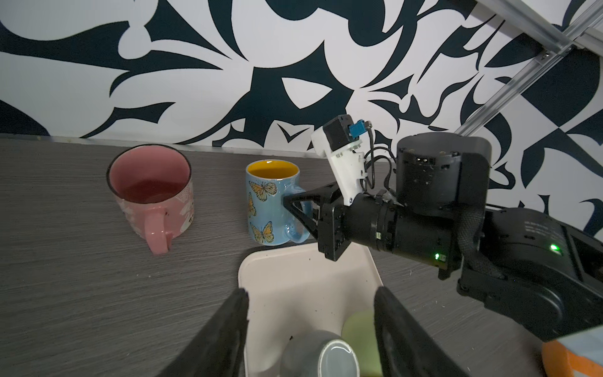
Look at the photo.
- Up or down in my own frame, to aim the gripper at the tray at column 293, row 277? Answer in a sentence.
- To aim directly at the tray at column 293, row 277, the end effector must shift, in its own frame, down.
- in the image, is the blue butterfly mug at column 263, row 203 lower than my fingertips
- No.
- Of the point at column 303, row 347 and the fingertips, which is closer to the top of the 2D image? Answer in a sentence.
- The fingertips are closer to the top edge than the point at column 303, row 347.
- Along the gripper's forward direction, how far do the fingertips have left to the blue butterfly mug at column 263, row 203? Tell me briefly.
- Approx. 18.9 centimetres.
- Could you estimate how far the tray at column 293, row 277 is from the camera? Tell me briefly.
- Estimated at 37.0 centimetres.
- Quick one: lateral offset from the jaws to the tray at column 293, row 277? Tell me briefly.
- 2.5 centimetres to the left.
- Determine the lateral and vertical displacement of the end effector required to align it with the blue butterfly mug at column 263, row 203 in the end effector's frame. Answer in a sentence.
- The sideways and vertical offset from the gripper's axis to the blue butterfly mug at column 263, row 203 is 6.1 centimetres to the left and 7.1 centimetres down.
